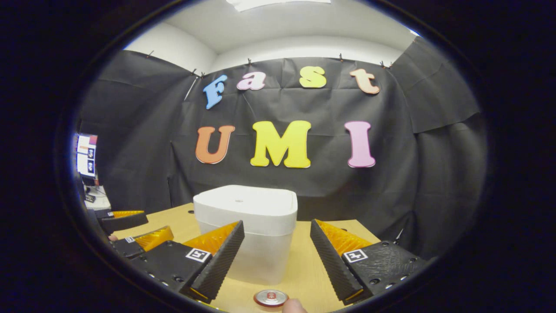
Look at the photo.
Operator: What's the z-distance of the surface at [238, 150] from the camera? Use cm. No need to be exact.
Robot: 84 cm
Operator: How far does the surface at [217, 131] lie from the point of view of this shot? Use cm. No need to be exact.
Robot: 88 cm
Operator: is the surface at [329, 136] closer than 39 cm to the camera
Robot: No
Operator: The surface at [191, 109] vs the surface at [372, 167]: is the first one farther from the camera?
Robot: Yes
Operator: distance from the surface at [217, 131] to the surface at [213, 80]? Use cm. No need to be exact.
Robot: 65 cm
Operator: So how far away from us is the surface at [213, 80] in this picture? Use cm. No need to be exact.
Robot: 97 cm
